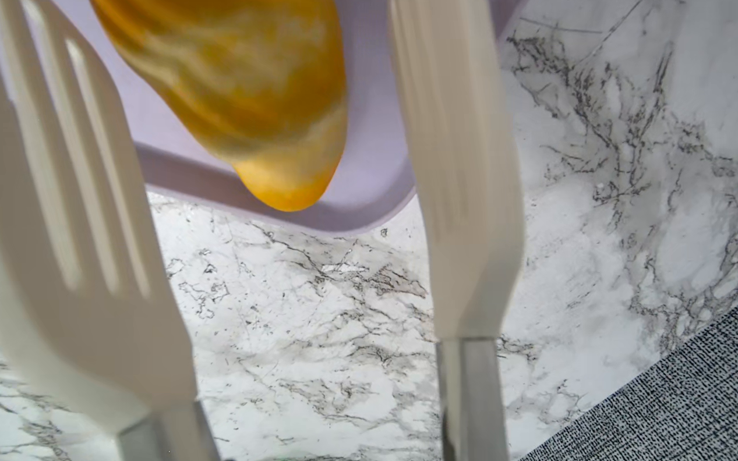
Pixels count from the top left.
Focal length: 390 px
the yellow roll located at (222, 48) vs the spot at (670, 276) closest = The yellow roll located at (222, 48)
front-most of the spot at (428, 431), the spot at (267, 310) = The spot at (267, 310)
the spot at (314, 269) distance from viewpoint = 7.5 in
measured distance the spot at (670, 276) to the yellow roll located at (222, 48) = 13.1 in
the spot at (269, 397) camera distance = 9.3 in
